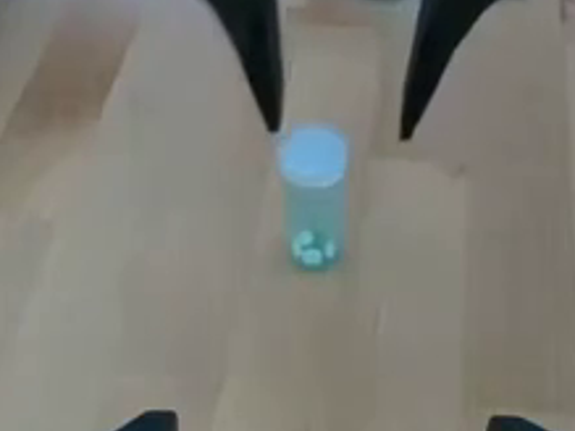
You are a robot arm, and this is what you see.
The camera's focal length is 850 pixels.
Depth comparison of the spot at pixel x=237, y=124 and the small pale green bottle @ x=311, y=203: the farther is the spot at pixel x=237, y=124.
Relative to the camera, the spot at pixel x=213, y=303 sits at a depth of 362 mm.
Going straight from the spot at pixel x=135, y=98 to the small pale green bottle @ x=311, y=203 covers 156 mm.
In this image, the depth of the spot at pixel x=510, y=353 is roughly 342 mm.
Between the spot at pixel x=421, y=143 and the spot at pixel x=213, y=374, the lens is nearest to the spot at pixel x=213, y=374.
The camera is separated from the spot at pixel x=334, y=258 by 372 mm.
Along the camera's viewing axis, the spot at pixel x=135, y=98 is 452 mm out.
